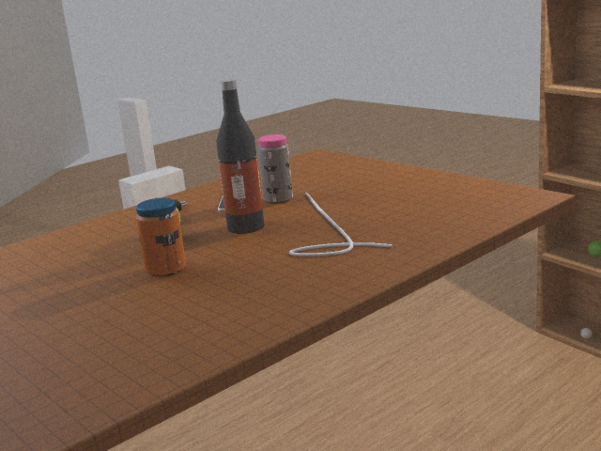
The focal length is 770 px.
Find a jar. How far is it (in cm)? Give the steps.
Location: (275, 168)
Edge pixels: (271, 135), (279, 203)
Size in pixels = √((279 - 271)² + (203 - 135)²) = 68 px
Actual size ≈ 14.8 cm
Distance from the camera = focal length · actual size / size in pixels = 770 · 14.8 / 68 = 167.6 cm
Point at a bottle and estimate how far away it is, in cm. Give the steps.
Location: (238, 166)
Edge pixels: (227, 79), (247, 232)
Size in pixels = √((247 - 227)² + (232 - 79)²) = 154 px
Actual size ≈ 30.4 cm
Distance from the camera = focal length · actual size / size in pixels = 770 · 30.4 / 154 = 152.0 cm
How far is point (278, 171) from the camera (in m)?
1.678
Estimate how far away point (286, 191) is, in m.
1.700
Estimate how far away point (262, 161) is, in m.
1.681
